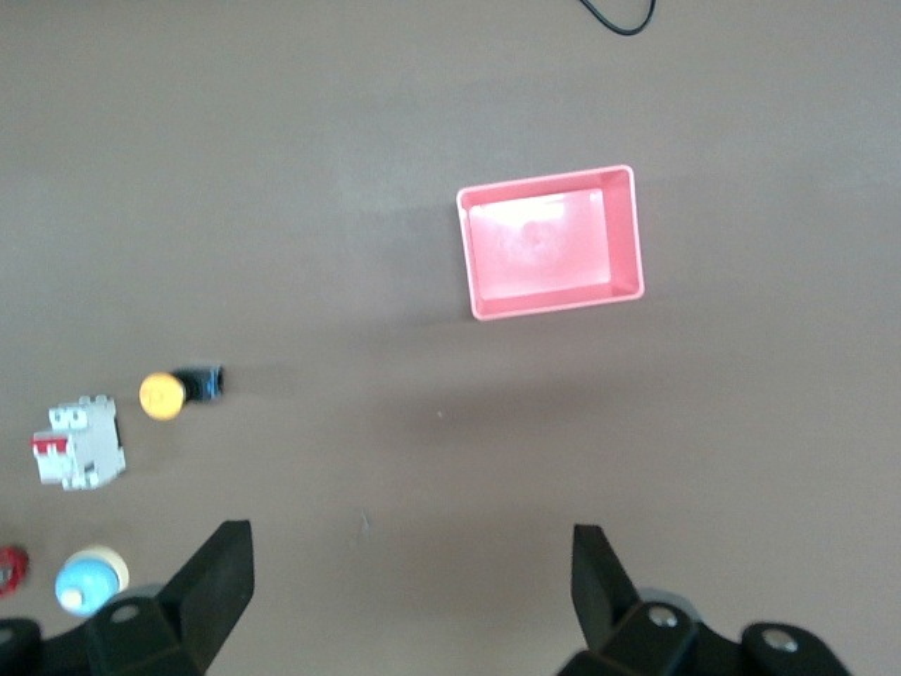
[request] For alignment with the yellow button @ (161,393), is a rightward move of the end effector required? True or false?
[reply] false
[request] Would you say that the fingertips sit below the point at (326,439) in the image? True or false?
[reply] true
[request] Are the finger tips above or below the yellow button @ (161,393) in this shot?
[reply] below
